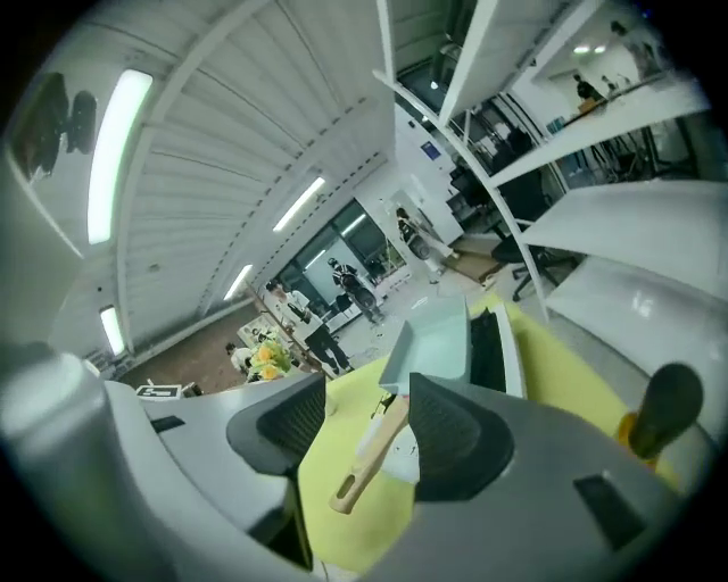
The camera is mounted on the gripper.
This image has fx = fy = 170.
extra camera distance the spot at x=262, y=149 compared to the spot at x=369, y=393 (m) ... 1.0
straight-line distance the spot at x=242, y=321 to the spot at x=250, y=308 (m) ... 0.5
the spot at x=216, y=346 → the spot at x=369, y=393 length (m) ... 4.8
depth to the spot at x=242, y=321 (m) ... 4.2
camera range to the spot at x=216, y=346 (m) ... 3.4
